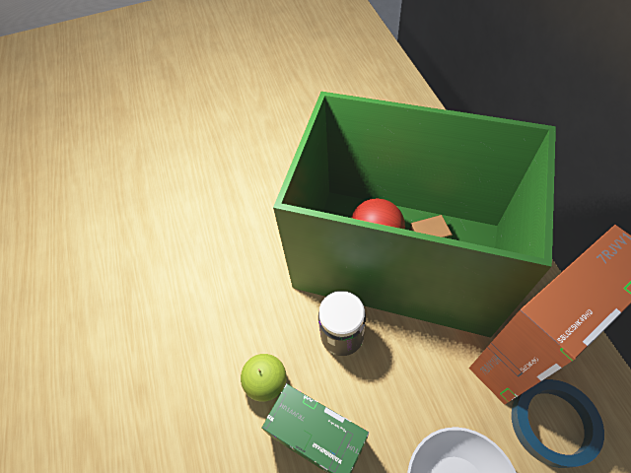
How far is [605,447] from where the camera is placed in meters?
0.557

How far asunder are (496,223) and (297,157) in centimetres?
37.2

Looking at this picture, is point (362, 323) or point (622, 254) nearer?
point (622, 254)

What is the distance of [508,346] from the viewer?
494 millimetres

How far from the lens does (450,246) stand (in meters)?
0.472

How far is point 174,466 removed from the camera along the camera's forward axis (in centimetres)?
57.3

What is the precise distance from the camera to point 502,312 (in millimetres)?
564

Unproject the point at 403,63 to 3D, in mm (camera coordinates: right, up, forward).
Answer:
(191, 374, 958)

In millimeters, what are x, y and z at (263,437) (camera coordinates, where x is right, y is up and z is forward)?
(-68, -265, 585)

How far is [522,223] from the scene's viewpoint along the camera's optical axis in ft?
1.886

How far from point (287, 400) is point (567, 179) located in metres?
0.760

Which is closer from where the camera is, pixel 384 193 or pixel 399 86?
pixel 384 193

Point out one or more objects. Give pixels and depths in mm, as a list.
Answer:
- box (315, 432): 515 mm
- jar (341, 323): 562 mm

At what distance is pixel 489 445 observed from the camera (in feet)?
1.764

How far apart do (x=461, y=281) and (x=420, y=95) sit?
51.1 cm

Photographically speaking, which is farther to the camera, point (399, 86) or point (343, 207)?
point (399, 86)

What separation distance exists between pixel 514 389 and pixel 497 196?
28.0 centimetres

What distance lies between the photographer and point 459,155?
2.040ft
